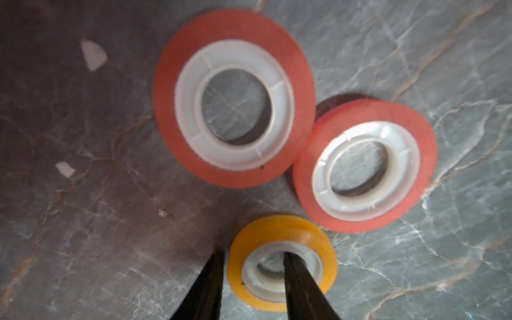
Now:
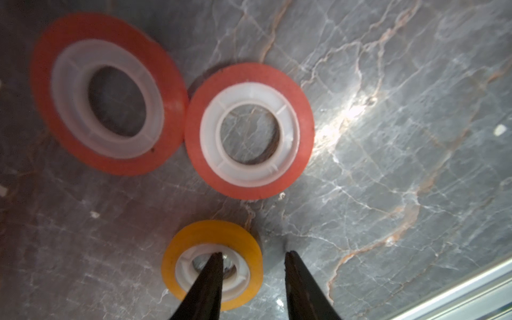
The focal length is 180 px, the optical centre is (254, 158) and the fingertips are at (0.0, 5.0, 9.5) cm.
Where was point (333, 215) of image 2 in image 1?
[400, 255]
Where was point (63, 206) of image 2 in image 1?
[130, 199]
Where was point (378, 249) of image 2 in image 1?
[427, 291]
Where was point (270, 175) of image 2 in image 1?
[366, 213]
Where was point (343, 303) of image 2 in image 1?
out of view
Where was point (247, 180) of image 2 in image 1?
[341, 212]
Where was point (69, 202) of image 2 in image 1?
[139, 196]
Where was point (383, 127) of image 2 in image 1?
[481, 185]
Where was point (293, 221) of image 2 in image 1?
[361, 254]
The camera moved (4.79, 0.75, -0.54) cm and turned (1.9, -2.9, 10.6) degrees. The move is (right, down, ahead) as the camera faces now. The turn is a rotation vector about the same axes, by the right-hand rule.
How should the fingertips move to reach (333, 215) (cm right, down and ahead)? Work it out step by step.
Same point in image 1: (400, 255)
Lens distortion: small
Corrected for the turn = (400, 255) rotated by (-1.9, 2.9, -10.6) degrees = (436, 236)
Shift in x = 436 - 333 = 103 px
Pixels from centre = 436 - 254 = 182 px
Depth = (focal length * move right - pixels from centre * move ahead) / shift = (180 * 4.79 - 182 * (-0.54)) / 103 = (862.2 - (-98.28)) / 103 = 960.48 / 103 = 9.3 cm
Right of the camera: about 4.1 cm
Down from the camera: about 2.8 cm
From the fingertips = (right, down, depth) - fingertips = (4.1, 2.8, 9.3) - (0.0, 5.0, 9.5) = (4.1, -2.2, -0.2) cm
Between the fingers? no
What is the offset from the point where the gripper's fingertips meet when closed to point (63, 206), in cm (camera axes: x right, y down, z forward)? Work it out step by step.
Same point in image 1: (130, 199)
Lens distortion: small
Corrected for the turn = (130, 199) rotated by (-1.9, 2.9, -10.6) degrees = (152, 225)
Shift in x = 152 - 63 = 89 px
Pixels from centre = 152 - 254 = -102 px
Depth = (focal length * move right - pixels from centre * move ahead) / shift = (180 * 4.79 - (-102) * (-0.54)) / 89 = (862.2 - 55.08) / 89 = 807.12 / 89 = 9.1 cm
Right of the camera = (x - centre x) * depth / focal length = (63 - 254) * 9.1 / 180 = -9.7 cm
Down from the camera = (y - centre y) * depth / focal length = (206 - 158) * 9.1 / 180 = 2.4 cm
From the fingertips = (right, down, depth) - fingertips = (-9.7, 2.4, 9.1) - (0.0, 5.0, 9.5) = (-9.7, -2.6, -0.4) cm
Between the fingers? no
